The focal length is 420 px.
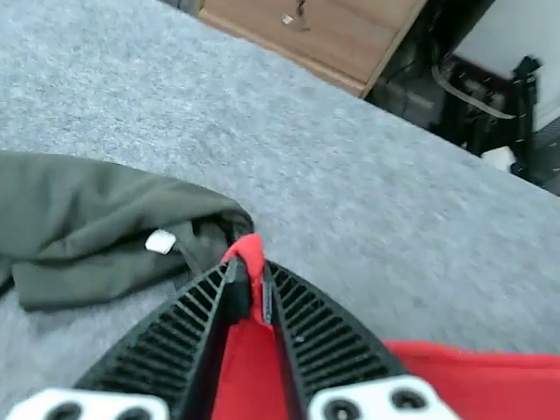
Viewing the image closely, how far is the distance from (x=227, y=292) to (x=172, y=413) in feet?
0.153

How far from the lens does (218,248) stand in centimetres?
24.5

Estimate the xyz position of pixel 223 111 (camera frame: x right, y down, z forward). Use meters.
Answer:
(-0.045, -0.078, 0.333)

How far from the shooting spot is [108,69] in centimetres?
33.3

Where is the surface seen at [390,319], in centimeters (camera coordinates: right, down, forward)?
(7.2, 7.1, 27.9)

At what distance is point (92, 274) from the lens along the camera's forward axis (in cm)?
23.8

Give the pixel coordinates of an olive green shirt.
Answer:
(87, 224)

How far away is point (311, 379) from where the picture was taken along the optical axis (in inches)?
3.28

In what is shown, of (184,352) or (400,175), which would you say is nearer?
(184,352)

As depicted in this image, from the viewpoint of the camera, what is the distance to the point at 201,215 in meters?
0.239

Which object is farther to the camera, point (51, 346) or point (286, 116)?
point (286, 116)

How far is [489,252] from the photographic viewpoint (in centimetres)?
31.4

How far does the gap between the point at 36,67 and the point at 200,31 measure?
136 mm

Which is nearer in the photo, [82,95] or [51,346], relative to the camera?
[51,346]

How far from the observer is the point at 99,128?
0.305 metres

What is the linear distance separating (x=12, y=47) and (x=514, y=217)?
41.5 cm

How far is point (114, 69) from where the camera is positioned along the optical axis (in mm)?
334

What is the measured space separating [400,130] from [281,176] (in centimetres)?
11.5
